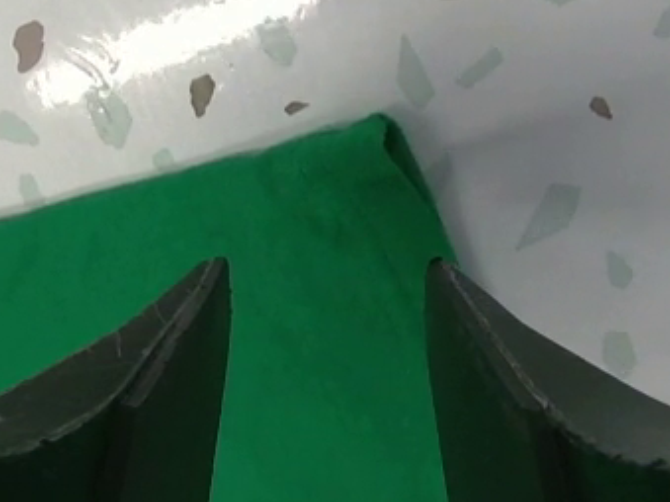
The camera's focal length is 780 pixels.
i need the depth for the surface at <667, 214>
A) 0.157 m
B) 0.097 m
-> A
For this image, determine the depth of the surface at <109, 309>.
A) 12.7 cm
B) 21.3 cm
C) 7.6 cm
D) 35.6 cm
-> B
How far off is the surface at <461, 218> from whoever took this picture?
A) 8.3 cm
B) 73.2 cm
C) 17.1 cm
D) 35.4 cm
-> C
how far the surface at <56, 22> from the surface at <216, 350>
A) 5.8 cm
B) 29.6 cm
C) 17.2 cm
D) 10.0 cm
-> D
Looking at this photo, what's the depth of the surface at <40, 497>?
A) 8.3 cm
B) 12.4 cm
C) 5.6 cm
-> C
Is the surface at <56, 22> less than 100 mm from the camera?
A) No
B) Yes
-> A
